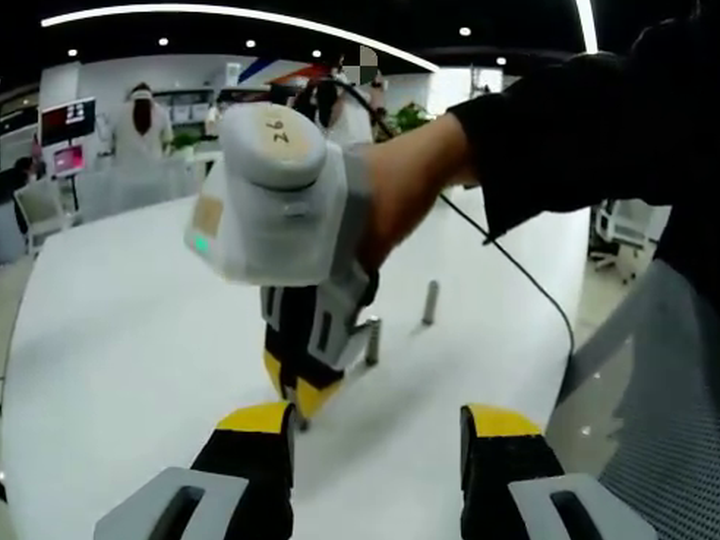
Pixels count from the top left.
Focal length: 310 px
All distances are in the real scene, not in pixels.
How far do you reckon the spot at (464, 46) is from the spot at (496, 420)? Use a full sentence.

The distance of the spot at (464, 46) from the spot at (496, 420) is about 545.1 centimeters.

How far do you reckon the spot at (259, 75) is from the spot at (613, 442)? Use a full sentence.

The distance of the spot at (259, 75) from the spot at (613, 442) is about 606.4 centimeters.

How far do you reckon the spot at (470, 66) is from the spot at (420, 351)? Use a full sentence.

The distance of the spot at (470, 66) from the spot at (420, 351) is about 556.0 centimeters.

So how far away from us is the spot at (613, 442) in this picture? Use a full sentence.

In this image, the depth of the spot at (613, 442) is roughly 15.8 centimeters.

